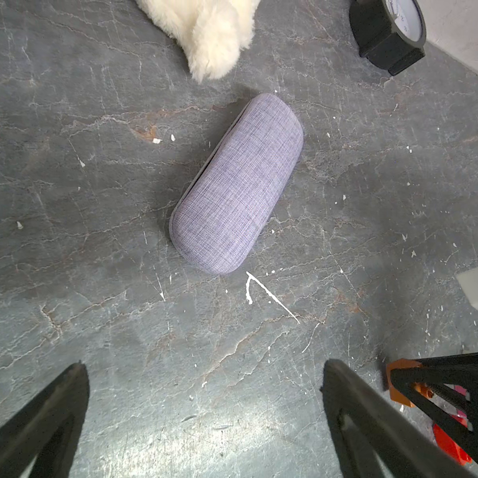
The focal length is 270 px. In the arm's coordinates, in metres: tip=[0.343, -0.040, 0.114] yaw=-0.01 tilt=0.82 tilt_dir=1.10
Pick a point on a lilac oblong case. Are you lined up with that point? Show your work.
Lilac oblong case: pixel (226, 204)
Where the gripper would land if it went straight down: (144, 341)
Offset right in the image ≈ 0.043 m
Offset up in the image ≈ 0.084 m
Image right, in the arm's axes = (cos(yaw), sin(yaw)) = (cos(-0.01), sin(-0.01)) = (1.000, -0.010)
Image up, in the arm's axes = (-sin(yaw), cos(yaw)) = (0.010, 1.000)
Move = offset right * image right + offset up * image up = 0.043 * (1.000, -0.010) + 0.084 * (0.010, 1.000) = (0.044, 0.084) m
Target = tip + move = (0.343, -0.040) + (0.044, 0.084) = (0.387, 0.044) m
Distance to move = sqrt(0.044^2 + 0.084^2) = 0.095 m
Lined up (within 0.02 m)? 0.095 >= 0.02, so no
